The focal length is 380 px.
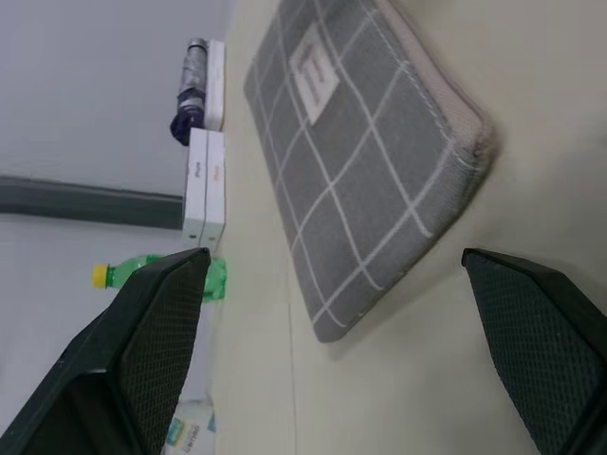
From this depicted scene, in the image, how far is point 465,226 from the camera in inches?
4.10

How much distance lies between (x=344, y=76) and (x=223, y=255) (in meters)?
0.381

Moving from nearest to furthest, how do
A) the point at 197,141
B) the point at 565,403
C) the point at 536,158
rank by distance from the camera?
the point at 565,403 < the point at 536,158 < the point at 197,141

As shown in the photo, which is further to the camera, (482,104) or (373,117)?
(373,117)

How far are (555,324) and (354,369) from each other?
0.101 meters

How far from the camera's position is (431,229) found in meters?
0.110

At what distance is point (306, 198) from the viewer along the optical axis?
18.1 centimetres

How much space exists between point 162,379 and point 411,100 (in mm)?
102

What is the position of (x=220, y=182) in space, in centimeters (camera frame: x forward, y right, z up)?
(53.0, -11.7, 6.6)

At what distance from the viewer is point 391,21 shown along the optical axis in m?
0.132

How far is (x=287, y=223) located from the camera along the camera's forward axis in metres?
0.202

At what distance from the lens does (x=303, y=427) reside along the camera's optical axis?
0.200 meters

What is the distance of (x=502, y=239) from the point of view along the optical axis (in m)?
0.093

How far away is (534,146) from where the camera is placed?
0.282ft

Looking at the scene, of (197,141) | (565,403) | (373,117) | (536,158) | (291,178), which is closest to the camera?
(565,403)

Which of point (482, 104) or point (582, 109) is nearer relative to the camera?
point (582, 109)

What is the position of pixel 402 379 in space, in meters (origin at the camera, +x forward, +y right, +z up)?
(0.123, 0.033, -0.050)

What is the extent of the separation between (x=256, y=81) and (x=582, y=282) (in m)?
0.236

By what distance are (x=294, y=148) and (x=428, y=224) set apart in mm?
103

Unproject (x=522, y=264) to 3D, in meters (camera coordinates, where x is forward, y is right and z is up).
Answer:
(0.080, 0.047, -0.008)

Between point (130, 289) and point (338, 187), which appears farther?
point (338, 187)

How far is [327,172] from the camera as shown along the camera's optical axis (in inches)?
6.50

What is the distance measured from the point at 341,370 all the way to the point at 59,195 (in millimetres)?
853
